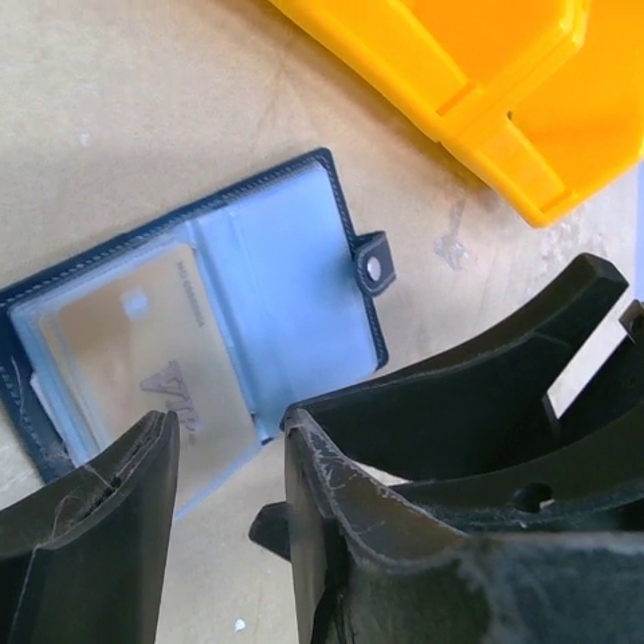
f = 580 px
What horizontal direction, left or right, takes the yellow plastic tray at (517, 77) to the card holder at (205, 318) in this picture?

Left.

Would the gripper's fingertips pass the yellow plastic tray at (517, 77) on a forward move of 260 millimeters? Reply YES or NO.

YES.

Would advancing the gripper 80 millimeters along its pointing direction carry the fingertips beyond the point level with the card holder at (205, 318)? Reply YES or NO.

YES.

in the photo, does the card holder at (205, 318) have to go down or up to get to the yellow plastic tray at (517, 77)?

Up.

